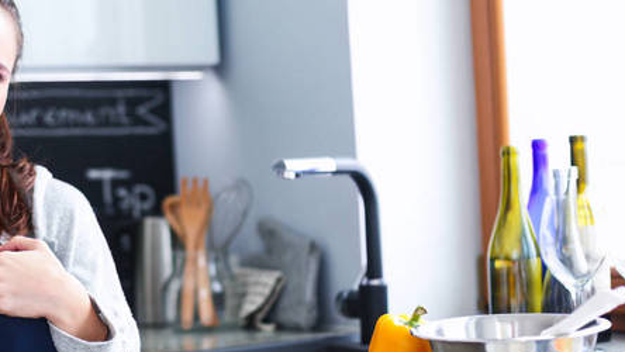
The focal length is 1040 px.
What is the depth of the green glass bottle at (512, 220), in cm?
159.2
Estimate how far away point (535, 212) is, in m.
1.601
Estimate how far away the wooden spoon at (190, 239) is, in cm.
220.9
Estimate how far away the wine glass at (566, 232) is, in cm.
142.4
